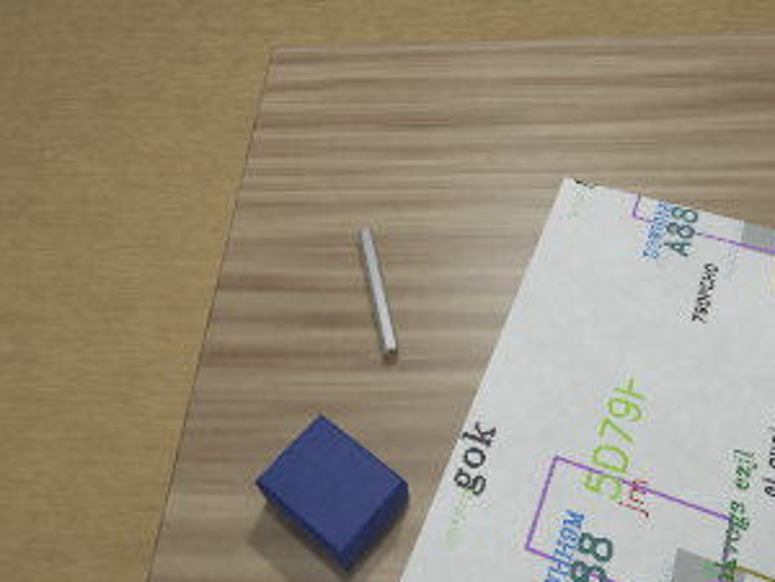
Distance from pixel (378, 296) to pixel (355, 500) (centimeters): 9
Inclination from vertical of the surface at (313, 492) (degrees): 90
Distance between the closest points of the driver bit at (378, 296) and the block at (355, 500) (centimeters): 4
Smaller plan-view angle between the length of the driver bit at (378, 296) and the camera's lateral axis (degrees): 79
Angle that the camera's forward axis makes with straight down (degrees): 36
